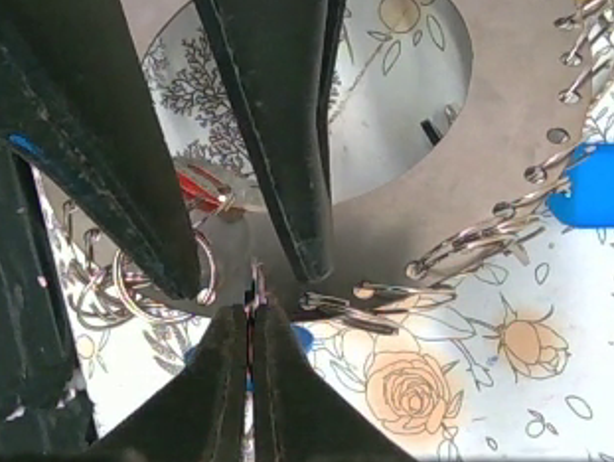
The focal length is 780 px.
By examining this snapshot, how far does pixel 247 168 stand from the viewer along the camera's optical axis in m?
0.25

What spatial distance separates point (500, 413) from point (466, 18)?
11.6 centimetres

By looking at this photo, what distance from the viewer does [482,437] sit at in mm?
234

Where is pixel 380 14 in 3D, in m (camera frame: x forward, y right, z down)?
(0.233, 0.022, -0.065)

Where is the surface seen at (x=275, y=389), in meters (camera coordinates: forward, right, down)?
(0.099, -0.004, 0.020)

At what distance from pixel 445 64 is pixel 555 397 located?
0.333 feet

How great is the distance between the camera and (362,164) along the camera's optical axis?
23.9cm

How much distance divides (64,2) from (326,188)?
4.8cm

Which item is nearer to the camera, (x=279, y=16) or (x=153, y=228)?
(x=279, y=16)

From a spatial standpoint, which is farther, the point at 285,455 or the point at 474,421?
the point at 474,421

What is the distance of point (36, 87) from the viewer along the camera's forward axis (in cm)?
9.6

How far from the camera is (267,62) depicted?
0.313 ft

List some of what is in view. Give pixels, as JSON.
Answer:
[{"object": "keyring", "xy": [526, 99]}, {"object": "red key", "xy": [194, 184]}]

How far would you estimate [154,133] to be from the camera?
0.13m

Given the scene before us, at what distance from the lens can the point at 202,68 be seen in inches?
9.88

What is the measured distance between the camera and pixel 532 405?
0.23 m

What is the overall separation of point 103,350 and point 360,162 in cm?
11.2

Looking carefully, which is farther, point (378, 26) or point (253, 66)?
point (378, 26)
